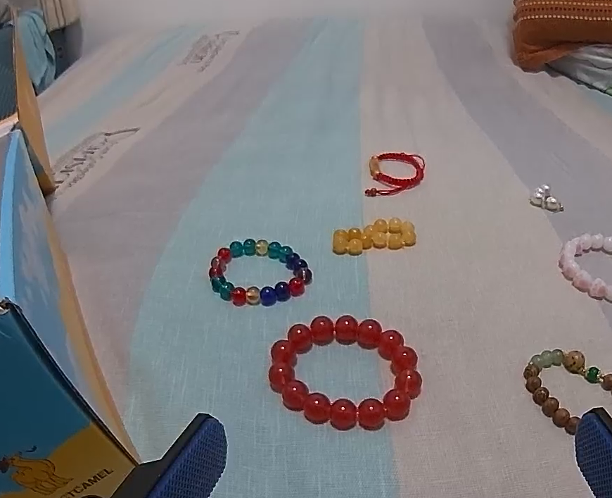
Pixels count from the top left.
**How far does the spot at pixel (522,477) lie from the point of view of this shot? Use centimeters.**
Maybe 15.7 centimeters.

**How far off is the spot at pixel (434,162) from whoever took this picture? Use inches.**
Somewhere near 15.9 inches.

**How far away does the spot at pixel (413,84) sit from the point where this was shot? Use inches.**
Somewhere near 26.3 inches.

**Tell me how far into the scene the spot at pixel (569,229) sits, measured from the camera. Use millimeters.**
Roughly 298 millimeters from the viewpoint.

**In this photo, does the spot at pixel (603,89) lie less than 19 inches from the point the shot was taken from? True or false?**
false

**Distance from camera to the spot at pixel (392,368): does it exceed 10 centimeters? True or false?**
true

